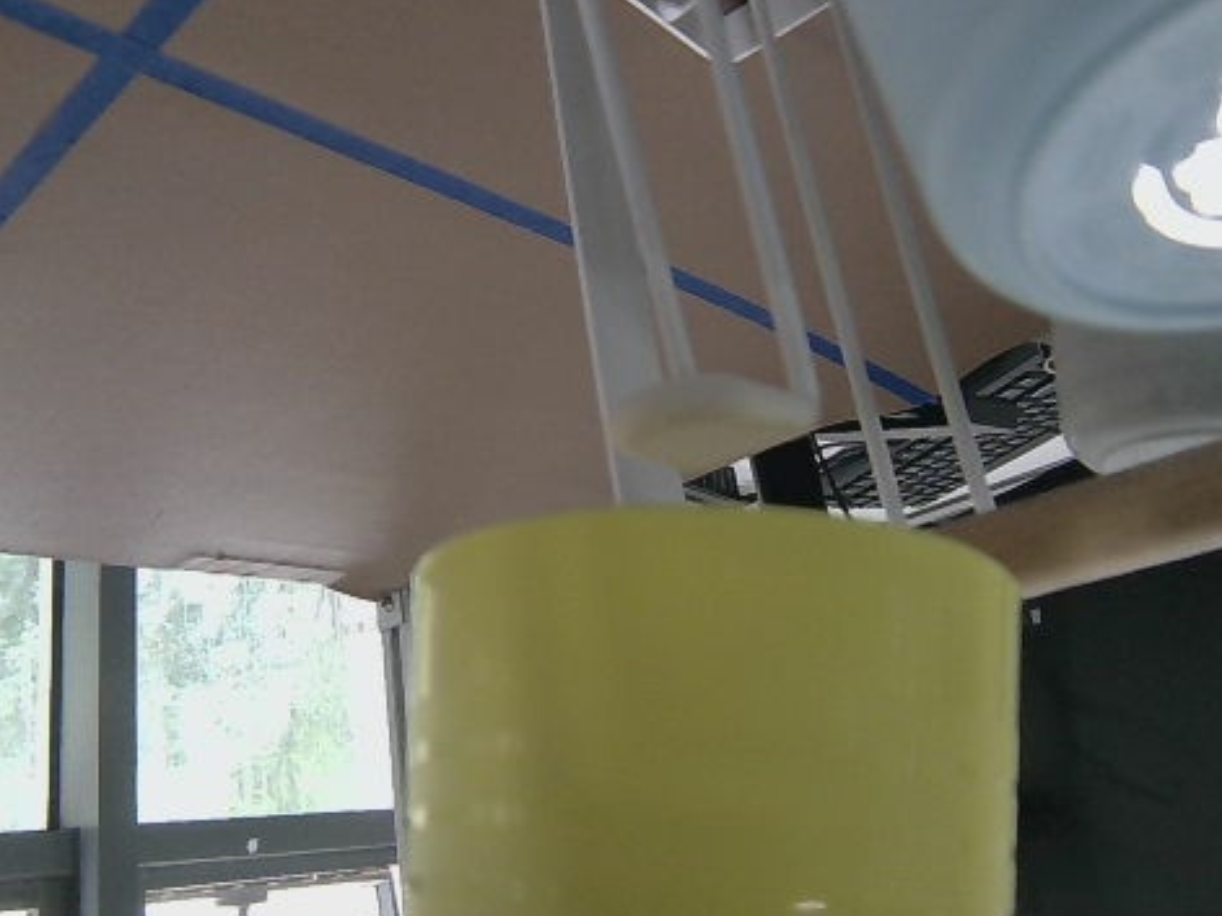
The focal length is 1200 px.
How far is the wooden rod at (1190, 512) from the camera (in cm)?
15.9
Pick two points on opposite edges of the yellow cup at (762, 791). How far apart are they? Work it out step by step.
Physical size ≈ 5.9 cm
Endpoints: (411, 791), (1013, 791)
Apparent size = 1013 - 411 = 602 px
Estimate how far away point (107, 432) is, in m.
0.504
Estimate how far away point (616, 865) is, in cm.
10.1
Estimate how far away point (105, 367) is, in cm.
45.1
